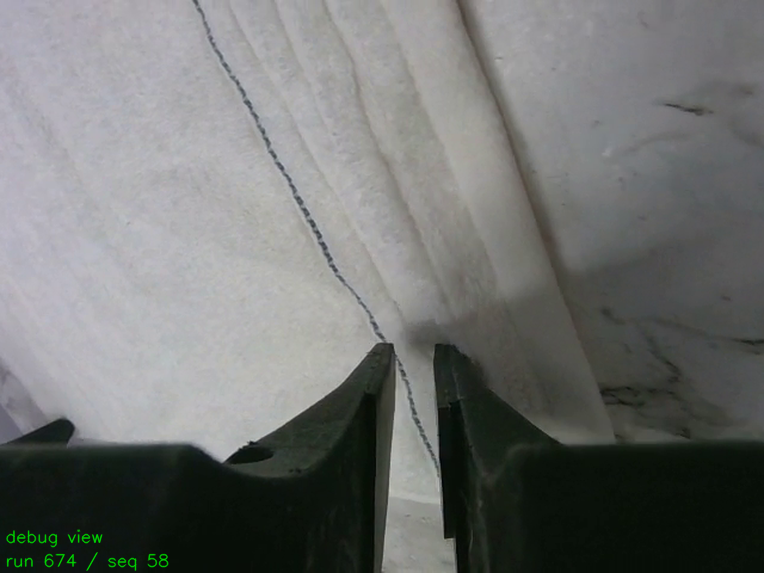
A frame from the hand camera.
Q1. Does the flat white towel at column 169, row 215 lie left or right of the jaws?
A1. left

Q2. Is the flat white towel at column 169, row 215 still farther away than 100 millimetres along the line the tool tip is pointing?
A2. No.

